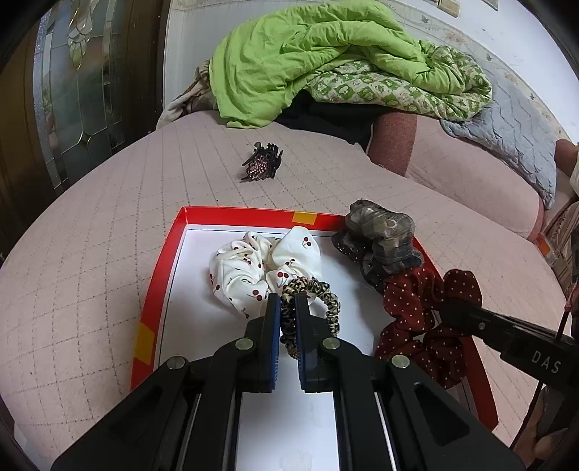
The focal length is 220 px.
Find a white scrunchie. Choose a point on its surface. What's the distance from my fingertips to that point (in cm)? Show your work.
Where the fingertips would meet: pixel (287, 300), depth: about 13.1 cm
White scrunchie: pixel (248, 269), depth: about 15.2 cm
Ahead = object depth - fingertip depth = 15.2 - 13.1 = 2.1 cm
Right of the fingertips: about -2.7 cm
Down from the fingertips: about -1.6 cm
Distance = sqrt(ahead^2 + right^2 + down^2) = sqrt(2.1^2 + (-2.7)^2 + (-1.6)^2) = 3.8 cm
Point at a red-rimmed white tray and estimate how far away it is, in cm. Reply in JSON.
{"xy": [286, 425], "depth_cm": 10.6}
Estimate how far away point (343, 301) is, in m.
0.188
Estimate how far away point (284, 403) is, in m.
0.118
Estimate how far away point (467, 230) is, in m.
0.363
